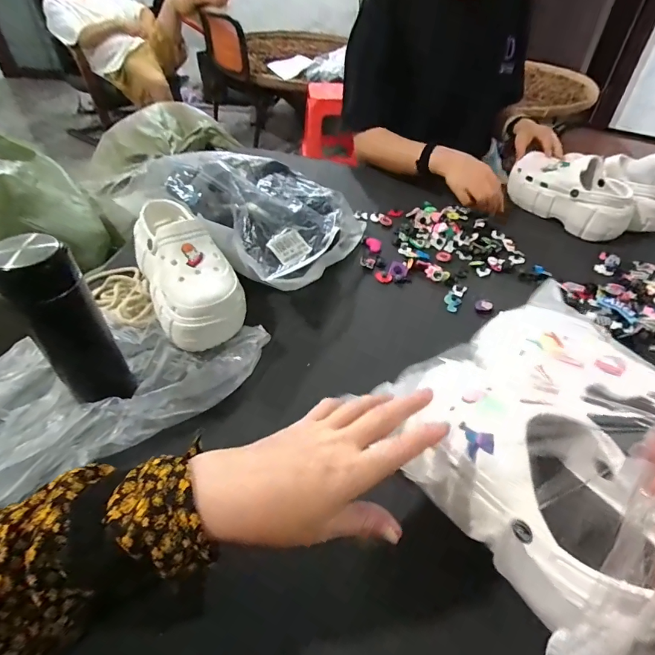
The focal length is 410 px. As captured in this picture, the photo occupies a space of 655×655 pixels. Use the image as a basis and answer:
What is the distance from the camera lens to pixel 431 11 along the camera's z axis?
2.953 feet

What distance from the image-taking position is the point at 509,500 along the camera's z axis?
0.269 metres

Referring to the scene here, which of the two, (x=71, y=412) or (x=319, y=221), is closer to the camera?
(x=71, y=412)

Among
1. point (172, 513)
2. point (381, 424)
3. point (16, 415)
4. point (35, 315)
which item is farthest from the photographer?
point (16, 415)

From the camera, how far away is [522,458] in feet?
0.883

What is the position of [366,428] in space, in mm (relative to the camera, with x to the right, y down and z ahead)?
(26, 68, 269)

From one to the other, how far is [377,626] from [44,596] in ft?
0.824

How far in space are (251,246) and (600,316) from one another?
0.513m

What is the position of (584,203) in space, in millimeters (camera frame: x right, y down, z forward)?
(478, -229, 760)

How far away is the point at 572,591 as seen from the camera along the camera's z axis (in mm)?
228

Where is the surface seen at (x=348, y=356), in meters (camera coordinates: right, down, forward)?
(0.029, 0.041, 0.552)

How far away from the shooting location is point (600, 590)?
21.8cm

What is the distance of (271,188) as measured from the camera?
0.646 meters

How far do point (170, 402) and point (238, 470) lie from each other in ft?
0.814

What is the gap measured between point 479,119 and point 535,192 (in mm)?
302

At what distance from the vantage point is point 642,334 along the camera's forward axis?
57.3 cm

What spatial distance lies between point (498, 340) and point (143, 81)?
2686mm

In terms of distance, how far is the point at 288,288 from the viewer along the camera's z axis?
2.012 feet

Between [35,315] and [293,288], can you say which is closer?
[35,315]

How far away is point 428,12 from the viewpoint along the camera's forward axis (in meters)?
0.903

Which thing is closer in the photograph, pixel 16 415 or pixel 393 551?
pixel 393 551

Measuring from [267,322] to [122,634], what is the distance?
1.223 feet

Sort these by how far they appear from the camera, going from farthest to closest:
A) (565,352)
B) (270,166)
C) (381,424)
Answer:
(270,166), (565,352), (381,424)
